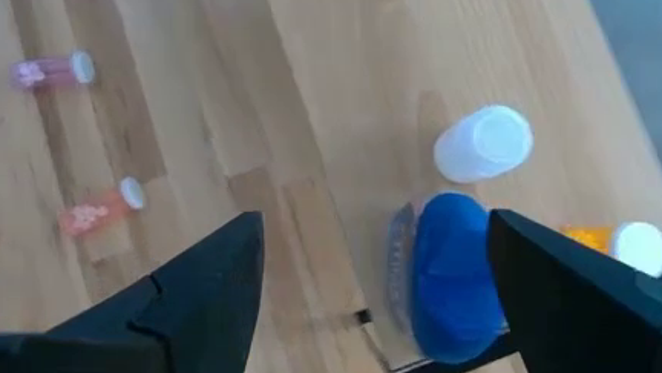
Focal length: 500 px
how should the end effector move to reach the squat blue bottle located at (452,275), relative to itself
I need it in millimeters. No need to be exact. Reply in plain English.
To touch the squat blue bottle located at (452,275), the robot must shift its gripper 34 millimetres to the right, 60 millimetres down and 68 millimetres forward.
